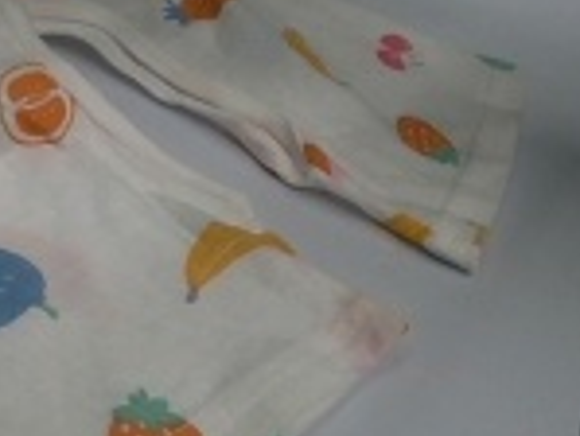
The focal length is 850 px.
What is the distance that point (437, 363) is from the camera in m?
0.24

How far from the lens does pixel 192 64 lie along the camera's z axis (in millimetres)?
314

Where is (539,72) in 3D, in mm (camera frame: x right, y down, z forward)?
(107, -64, 410)

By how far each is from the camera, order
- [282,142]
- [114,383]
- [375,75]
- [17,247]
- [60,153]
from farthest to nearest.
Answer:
[375,75] → [282,142] → [60,153] → [17,247] → [114,383]

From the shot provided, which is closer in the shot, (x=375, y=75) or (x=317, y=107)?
(x=317, y=107)

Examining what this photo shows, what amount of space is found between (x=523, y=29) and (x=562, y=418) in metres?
0.25

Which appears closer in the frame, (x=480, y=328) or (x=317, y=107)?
(x=480, y=328)

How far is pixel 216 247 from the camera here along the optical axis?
0.786 ft

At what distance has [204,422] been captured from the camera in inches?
7.63

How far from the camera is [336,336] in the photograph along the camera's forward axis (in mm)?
229

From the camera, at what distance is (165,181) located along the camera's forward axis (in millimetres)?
252

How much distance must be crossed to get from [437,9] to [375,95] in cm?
10.9

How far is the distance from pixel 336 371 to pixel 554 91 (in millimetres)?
226

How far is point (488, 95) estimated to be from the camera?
1.226 feet

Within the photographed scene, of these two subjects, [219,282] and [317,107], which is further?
[317,107]

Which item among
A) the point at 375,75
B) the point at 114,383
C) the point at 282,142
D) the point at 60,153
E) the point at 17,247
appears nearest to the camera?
the point at 114,383

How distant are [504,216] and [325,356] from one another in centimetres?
11.3

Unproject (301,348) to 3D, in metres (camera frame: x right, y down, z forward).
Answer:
(0.002, 0.034, 0.222)

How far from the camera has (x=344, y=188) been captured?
0.28 metres

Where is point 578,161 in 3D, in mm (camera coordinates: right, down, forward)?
(107, -21, 358)

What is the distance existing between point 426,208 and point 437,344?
0.189 feet

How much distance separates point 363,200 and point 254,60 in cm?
8.0

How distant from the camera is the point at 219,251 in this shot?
0.24m
